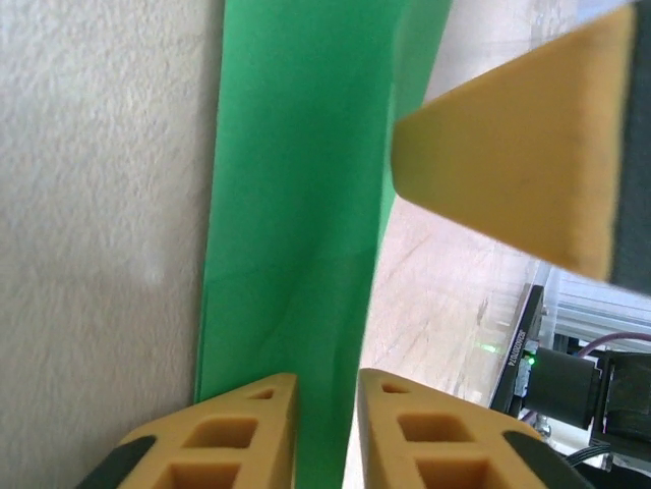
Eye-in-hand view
Question: I want to know how far the paper at pixel <294, 204> is from the camera. Measure in mm. Roughly is fine.
Answer: 87 millimeters

Question: Report the depth value at point <117, 139>. Measure in mm. Roughly is fine.
Answer: 61 millimeters

Question: Which is the closer of the two, point <205, 271> or point <635, 391>?
Answer: point <205, 271>

Question: Camera-to-point <598, 225> range (mm)? Roughly is fine.
Answer: 53 millimeters

Question: How far does the camera sit from point <365, 354> (mm)? Roughly is fine.
Answer: 139 millimeters

